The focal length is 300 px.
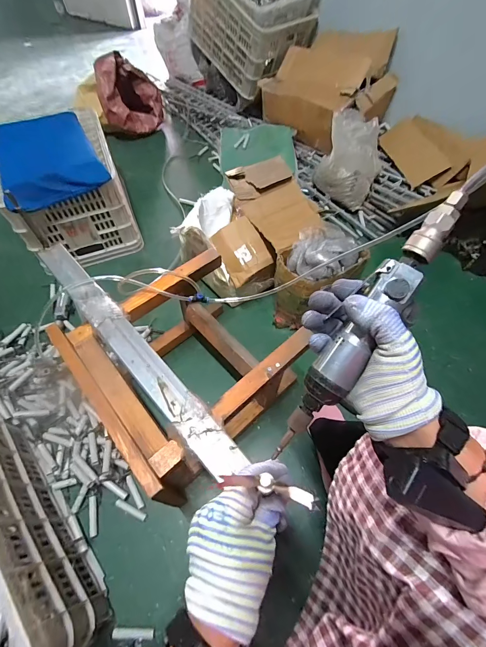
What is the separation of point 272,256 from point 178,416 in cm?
54.5

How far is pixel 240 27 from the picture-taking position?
1.303 metres

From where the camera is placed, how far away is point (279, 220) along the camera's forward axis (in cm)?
89.8

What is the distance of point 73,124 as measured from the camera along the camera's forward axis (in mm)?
1028

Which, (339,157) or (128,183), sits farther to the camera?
(128,183)

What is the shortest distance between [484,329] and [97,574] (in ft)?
4.157

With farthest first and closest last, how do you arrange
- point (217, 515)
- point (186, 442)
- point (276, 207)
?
point (276, 207)
point (186, 442)
point (217, 515)

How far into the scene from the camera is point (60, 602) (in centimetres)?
48.7

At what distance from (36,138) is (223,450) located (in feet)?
3.774

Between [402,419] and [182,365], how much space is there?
0.761 m

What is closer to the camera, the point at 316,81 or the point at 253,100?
the point at 316,81

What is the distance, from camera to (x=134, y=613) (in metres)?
0.601

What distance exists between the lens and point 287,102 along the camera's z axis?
4.466ft

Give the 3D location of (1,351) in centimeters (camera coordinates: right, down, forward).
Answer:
(-69.3, 8.0, 87.4)

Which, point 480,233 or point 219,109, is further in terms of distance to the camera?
point 219,109

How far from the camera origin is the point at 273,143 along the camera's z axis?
1286 mm

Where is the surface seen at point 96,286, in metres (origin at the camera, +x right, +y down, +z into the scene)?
(-0.313, -0.079, 0.648)

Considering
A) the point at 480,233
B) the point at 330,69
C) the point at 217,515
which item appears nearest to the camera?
the point at 217,515

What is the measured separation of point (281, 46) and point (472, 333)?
146.1 cm

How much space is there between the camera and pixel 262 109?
145.5 centimetres

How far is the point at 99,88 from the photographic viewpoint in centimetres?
140.3

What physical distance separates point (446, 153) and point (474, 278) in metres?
0.489

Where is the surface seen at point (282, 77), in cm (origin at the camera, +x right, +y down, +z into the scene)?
(17.1, -107.6, 132.7)
